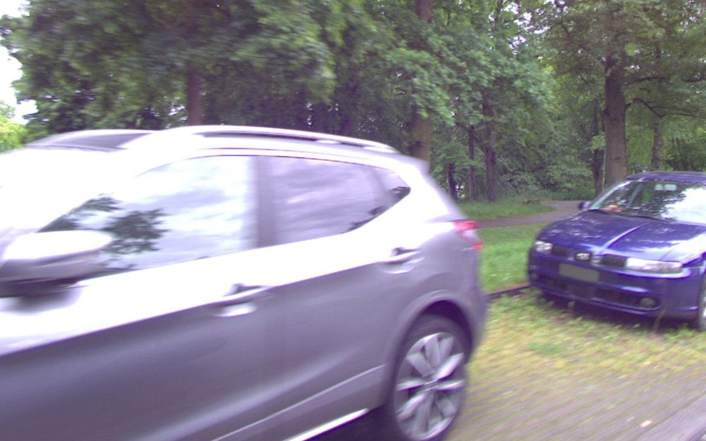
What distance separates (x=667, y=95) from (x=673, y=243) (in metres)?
16.7

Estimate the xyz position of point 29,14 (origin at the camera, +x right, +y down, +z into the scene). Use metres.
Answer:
(-4.36, -2.68, 7.68)

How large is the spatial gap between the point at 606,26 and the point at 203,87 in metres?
11.8

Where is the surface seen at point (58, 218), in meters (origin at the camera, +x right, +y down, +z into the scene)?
(-0.99, -0.01, 1.97)

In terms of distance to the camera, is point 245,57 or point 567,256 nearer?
point 567,256

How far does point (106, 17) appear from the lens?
21.6ft

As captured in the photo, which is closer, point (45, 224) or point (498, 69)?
point (45, 224)

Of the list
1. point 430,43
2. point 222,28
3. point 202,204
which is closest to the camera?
point 202,204

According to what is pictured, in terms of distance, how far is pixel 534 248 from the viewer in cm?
642

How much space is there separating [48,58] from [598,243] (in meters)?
7.42

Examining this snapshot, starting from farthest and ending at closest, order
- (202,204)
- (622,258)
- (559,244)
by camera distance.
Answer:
(559,244) → (622,258) → (202,204)

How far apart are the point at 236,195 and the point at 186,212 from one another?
0.80ft

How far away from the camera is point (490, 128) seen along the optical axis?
1280 inches

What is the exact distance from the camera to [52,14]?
7775mm

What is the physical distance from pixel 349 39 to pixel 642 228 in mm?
5060

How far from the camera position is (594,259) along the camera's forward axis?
5.86m

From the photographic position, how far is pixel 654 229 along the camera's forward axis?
590 cm

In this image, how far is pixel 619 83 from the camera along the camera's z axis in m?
19.6

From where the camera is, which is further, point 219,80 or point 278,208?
point 219,80

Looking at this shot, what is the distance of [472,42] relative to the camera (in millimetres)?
12690

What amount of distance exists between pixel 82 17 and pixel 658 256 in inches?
266

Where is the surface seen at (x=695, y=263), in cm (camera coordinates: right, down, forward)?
(307, 36, 549)

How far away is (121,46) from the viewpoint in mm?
8880
